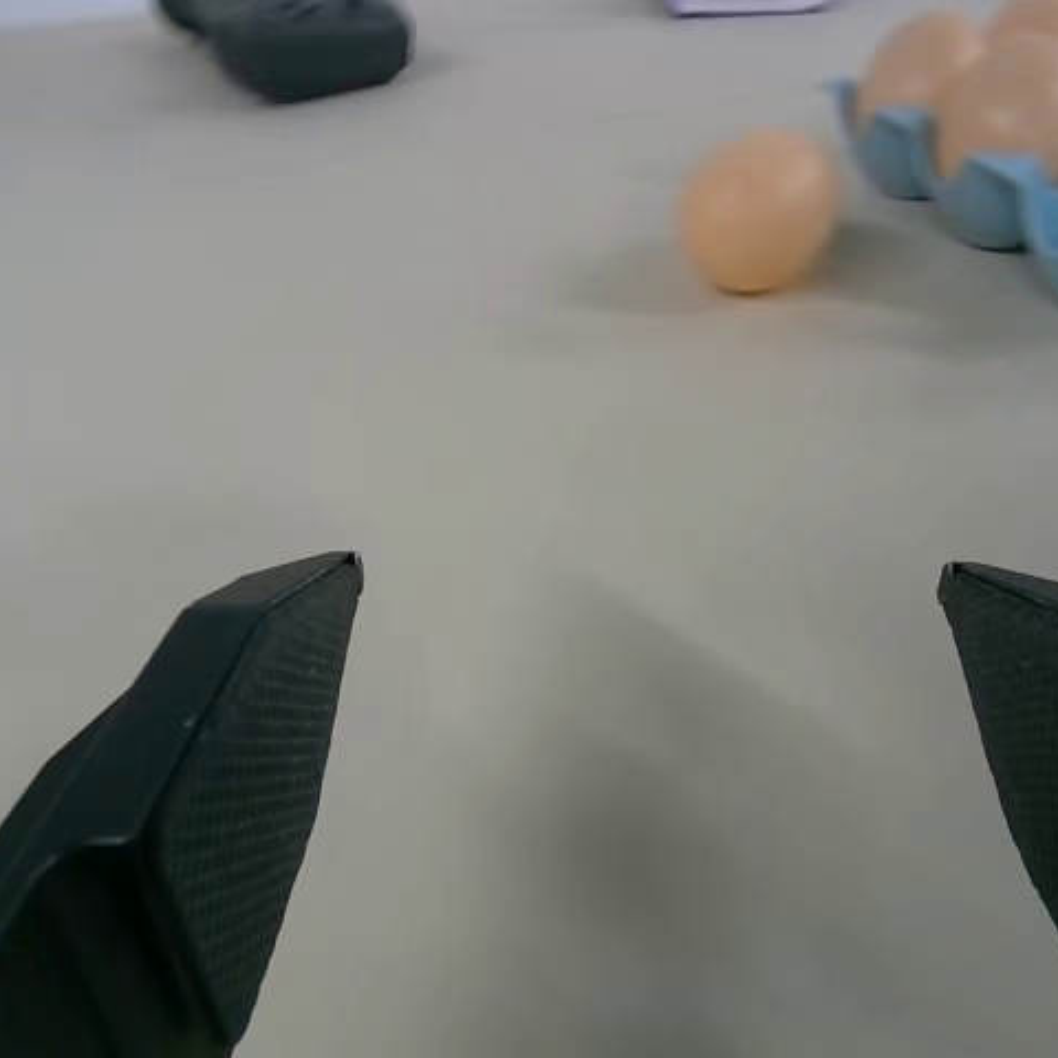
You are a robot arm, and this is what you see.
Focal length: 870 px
From the image, the width of the loose egg at pixel (759, 208) is estimated at 4.3 cm.
Relative to the camera, the loose egg at pixel (759, 208) sits at a depth of 22.4 cm.
